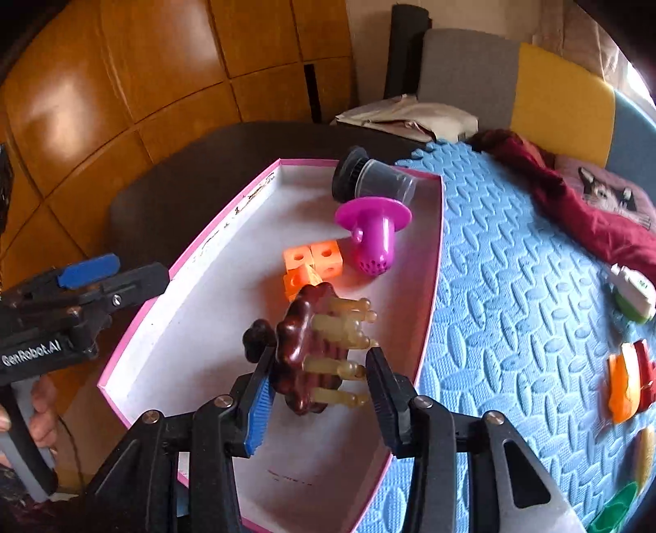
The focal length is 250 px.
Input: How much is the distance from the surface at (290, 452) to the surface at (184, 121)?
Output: 95.4 cm.
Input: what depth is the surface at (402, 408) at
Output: 7.4 cm.
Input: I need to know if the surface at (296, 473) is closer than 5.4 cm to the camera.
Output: No.
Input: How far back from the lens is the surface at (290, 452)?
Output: 11.8 cm.
